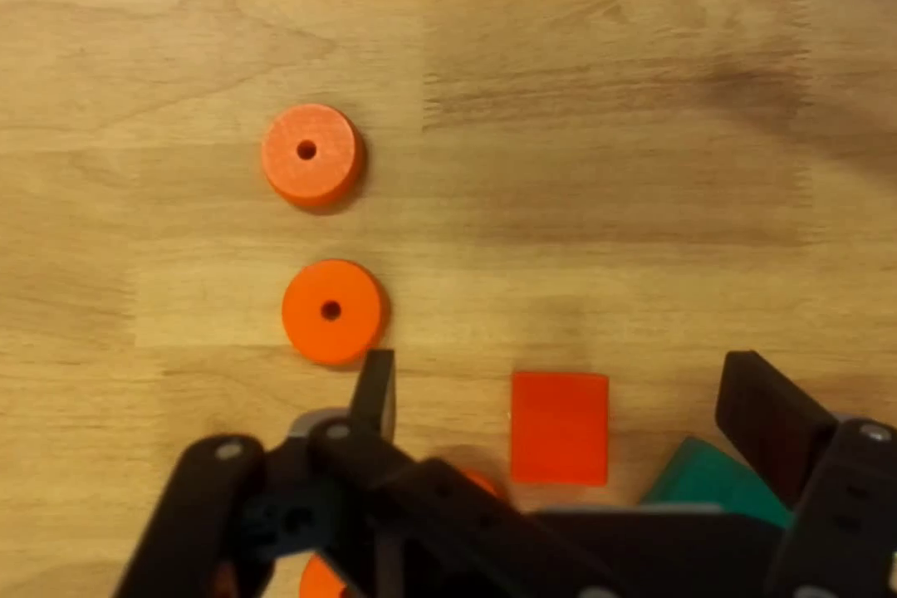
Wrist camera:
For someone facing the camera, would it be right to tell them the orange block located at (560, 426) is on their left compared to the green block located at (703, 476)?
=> no
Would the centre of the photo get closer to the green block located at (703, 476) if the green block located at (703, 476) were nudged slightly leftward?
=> yes
